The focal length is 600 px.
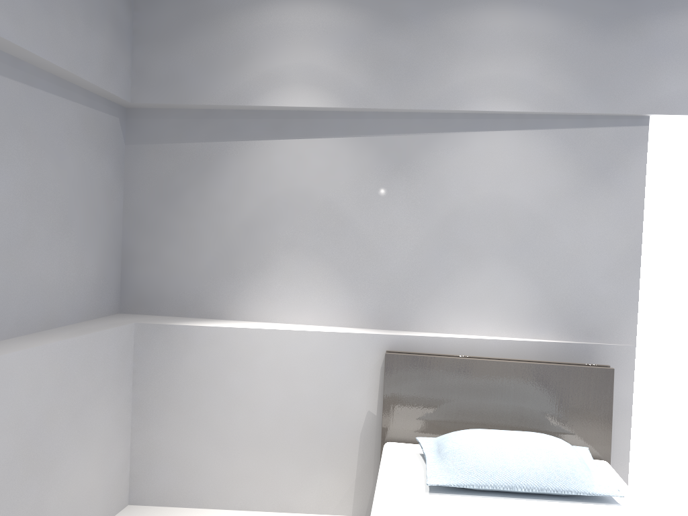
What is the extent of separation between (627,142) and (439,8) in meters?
1.11

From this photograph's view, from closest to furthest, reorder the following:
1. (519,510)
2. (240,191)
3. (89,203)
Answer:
(519,510), (89,203), (240,191)

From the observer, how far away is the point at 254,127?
309 centimetres

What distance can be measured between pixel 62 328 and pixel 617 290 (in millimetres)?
2587

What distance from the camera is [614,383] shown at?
2875 millimetres

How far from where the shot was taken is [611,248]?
287 centimetres

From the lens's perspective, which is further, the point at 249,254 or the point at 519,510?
the point at 249,254

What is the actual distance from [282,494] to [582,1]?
2772 millimetres

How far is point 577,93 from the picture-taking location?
2.84 meters

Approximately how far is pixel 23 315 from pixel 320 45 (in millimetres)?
1827

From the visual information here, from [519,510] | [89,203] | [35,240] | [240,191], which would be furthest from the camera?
[240,191]

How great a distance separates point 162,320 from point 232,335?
0.41 m

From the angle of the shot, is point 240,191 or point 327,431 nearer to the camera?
point 327,431

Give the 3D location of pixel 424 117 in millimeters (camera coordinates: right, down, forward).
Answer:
(401, -699, 2973)

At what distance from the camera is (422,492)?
221 cm

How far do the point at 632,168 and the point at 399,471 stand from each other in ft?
5.87

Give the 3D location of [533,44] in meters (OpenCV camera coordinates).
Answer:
(0.91, -1.02, 2.85)

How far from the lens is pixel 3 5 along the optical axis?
6.80 feet

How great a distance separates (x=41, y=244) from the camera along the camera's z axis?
2.52m

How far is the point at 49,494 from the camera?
2336 mm

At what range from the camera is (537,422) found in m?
2.71

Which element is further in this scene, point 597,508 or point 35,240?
point 35,240

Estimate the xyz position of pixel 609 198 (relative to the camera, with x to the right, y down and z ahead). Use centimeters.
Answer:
(128, -29, 287)
